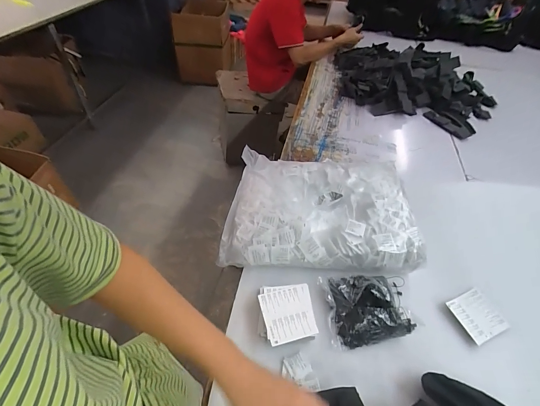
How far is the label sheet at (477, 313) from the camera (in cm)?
60.6
